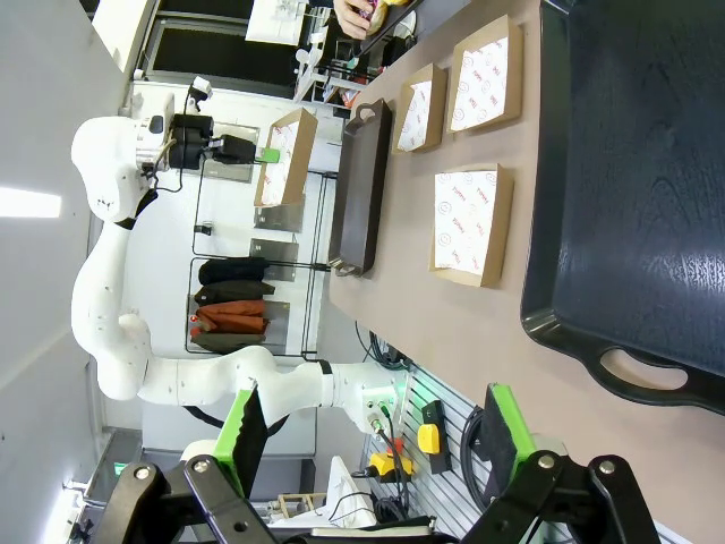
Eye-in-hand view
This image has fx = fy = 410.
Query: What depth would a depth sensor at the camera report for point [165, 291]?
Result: About 3.9 metres
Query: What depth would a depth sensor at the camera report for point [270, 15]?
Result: About 2.6 metres
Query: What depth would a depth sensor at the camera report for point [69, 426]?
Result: About 2.8 metres
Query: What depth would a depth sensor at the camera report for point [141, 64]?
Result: About 3.6 metres
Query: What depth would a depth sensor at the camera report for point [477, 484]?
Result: About 0.7 metres
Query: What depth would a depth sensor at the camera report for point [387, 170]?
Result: About 0.8 metres
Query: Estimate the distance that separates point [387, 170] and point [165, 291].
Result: About 3.7 metres
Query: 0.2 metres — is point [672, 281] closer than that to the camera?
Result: No
